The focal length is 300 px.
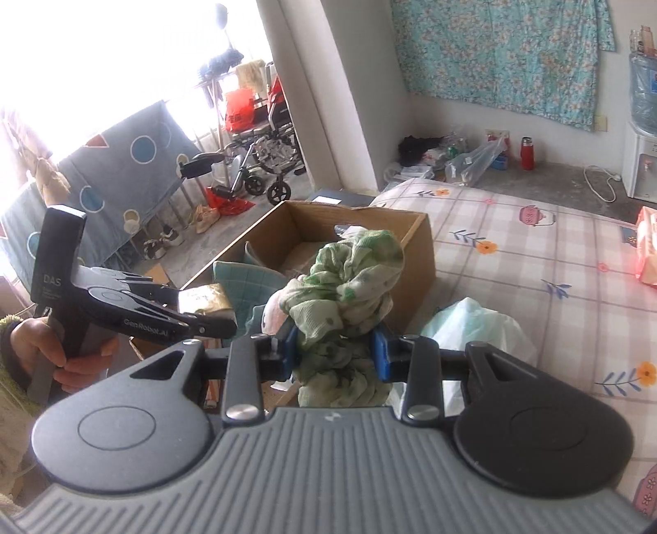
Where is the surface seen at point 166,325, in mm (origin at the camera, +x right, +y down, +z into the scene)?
(-127, 58, 207)

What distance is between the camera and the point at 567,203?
1161mm

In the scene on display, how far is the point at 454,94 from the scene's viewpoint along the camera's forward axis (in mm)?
1592

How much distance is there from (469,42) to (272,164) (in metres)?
1.458

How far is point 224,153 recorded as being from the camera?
2053 mm

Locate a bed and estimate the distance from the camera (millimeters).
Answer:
[534,255], 435 millimeters

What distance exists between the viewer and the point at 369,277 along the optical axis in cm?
12.0

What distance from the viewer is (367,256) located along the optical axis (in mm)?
126

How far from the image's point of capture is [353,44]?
1.386 m

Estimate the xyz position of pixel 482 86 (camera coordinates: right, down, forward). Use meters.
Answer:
(0.868, -0.953, 1.461)

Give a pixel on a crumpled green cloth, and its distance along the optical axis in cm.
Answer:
(349, 288), 11.9 cm

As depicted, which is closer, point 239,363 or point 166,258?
point 239,363

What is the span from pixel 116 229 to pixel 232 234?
998 mm

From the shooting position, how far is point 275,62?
1417 millimetres

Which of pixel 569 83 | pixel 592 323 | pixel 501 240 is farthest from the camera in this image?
pixel 569 83

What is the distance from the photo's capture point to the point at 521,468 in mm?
36

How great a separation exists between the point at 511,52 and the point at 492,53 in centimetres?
11.6

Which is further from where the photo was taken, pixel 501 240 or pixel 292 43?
pixel 292 43

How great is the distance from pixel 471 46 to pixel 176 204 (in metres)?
2.396
